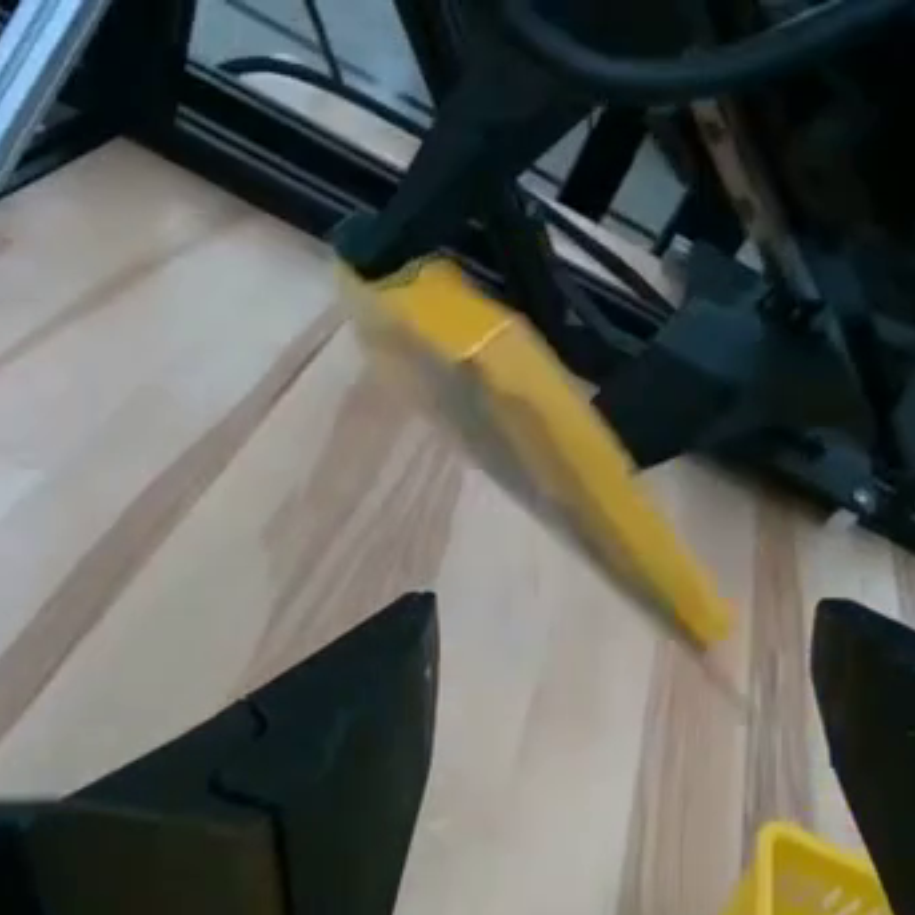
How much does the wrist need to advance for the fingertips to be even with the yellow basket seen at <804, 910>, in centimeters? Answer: 9.6
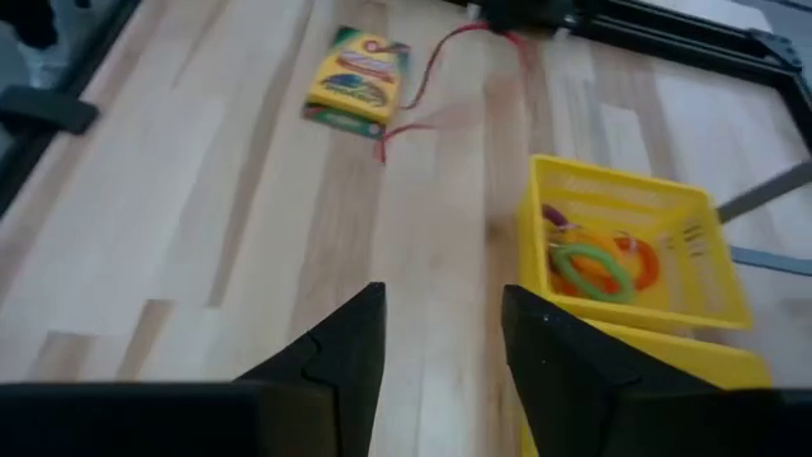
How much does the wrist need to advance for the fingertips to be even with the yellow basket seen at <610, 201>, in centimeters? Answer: 22.3
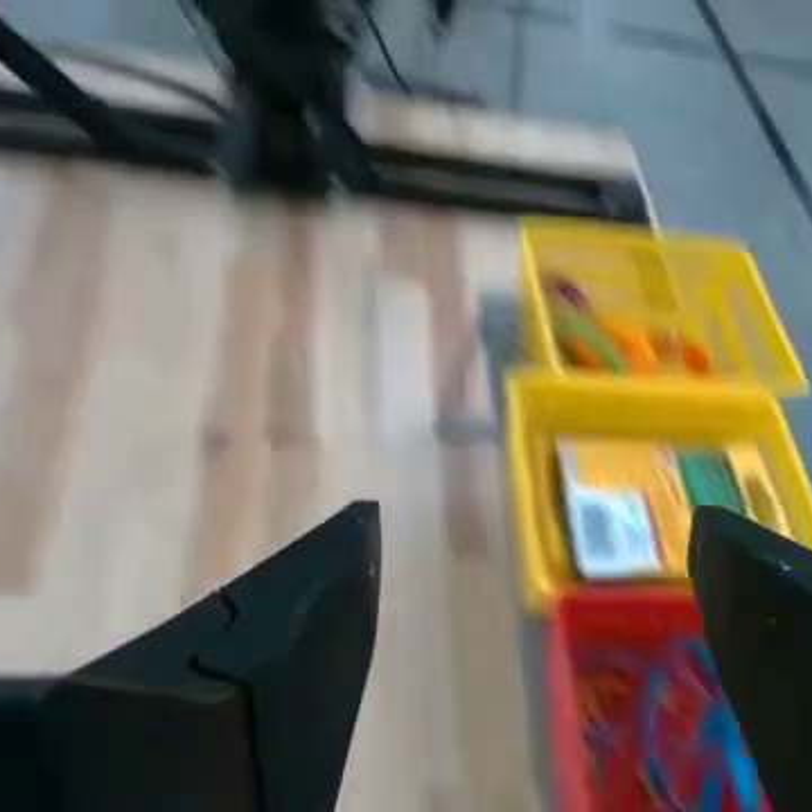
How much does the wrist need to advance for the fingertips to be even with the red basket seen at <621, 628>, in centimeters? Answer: 17.7
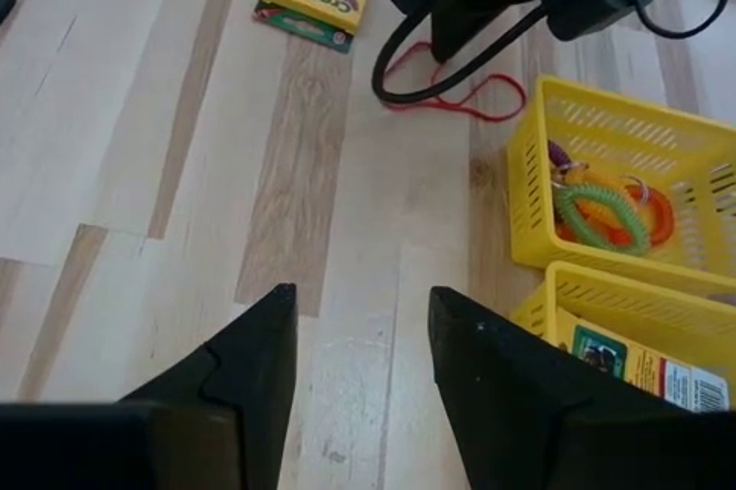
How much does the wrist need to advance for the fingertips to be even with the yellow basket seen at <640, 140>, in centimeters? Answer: 22.9
